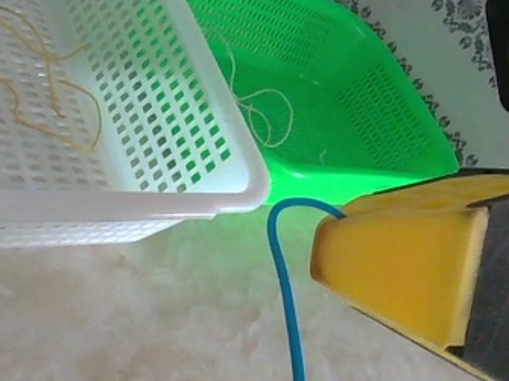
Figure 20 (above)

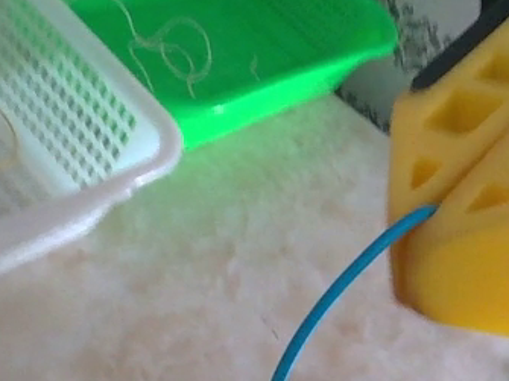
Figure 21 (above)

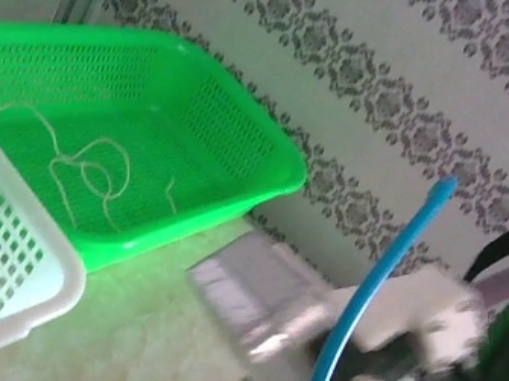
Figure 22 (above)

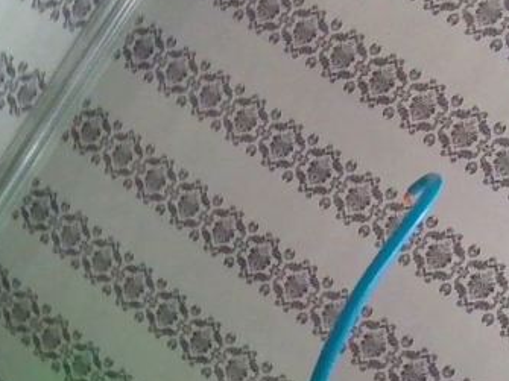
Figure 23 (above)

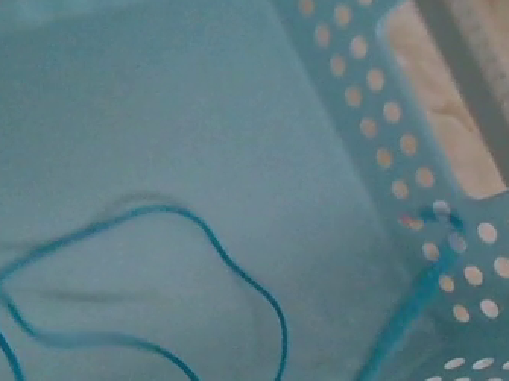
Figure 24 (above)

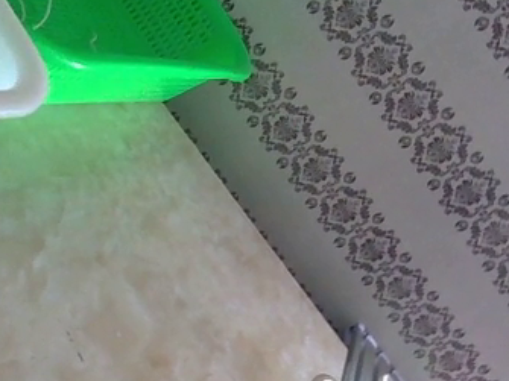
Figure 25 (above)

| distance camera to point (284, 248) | 0.743 meters |
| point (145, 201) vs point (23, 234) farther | point (145, 201) |
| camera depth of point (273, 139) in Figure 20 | 0.631 meters |
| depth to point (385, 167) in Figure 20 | 0.723 meters |
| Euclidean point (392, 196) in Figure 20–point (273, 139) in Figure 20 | 0.467 meters |
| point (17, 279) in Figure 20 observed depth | 0.361 meters |
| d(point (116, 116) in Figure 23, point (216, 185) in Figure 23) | 0.176 meters |
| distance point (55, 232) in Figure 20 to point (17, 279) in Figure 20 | 0.040 meters |
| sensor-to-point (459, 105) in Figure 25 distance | 0.646 meters |
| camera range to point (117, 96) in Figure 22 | 0.744 meters |
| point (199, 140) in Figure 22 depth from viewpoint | 0.782 meters |
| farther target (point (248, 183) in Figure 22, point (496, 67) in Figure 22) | point (248, 183) in Figure 22 |
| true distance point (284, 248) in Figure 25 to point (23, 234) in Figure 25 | 0.406 meters |
